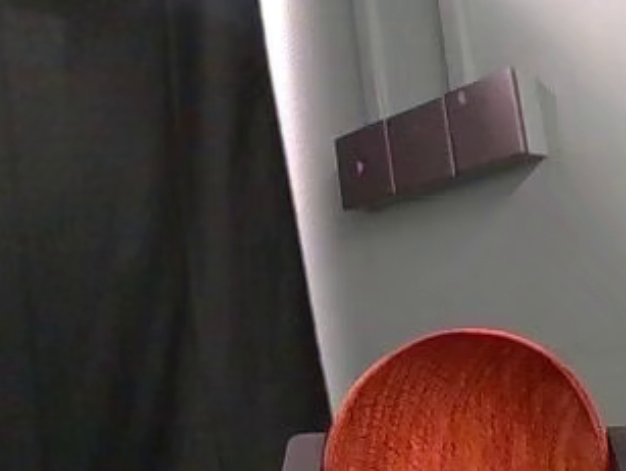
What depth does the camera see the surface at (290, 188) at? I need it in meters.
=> 0.996 meters
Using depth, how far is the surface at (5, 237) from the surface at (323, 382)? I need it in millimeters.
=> 363 millimeters
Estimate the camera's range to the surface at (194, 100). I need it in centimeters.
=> 99.2 centimeters
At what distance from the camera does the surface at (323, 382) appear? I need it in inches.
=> 35.8 inches
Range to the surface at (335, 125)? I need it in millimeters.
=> 985 millimeters
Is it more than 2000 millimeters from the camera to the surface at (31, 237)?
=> Nope
